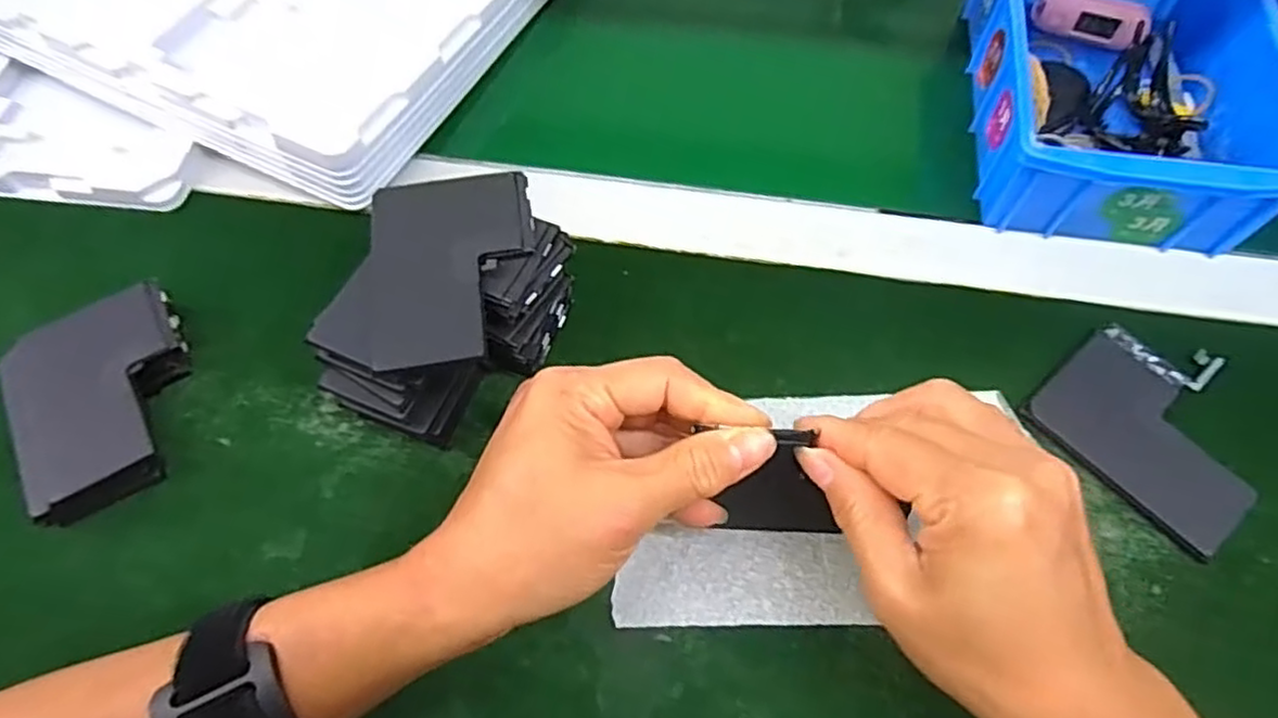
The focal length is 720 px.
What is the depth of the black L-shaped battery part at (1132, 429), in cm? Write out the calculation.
Endpoints: (1075, 350), (1256, 500)
Real span ≈ 10.4 cm
Span in pixels = √((1256 - 1075)² + (500 - 350)²) = 235 px
Distance from the camera = focal length · real span / span in pixels = 720 · 10.4 / 235 = 31.9 cm
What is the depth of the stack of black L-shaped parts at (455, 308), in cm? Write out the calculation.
Endpoints: (513, 171), (389, 427)
Real span ≈ 12.0 cm
Span in pixels = √((513 - 389)² + (427 - 171)²) = 284 px
Distance from the camera = focal length · real span / span in pixels = 720 · 12.0 / 284 = 30.4 cm
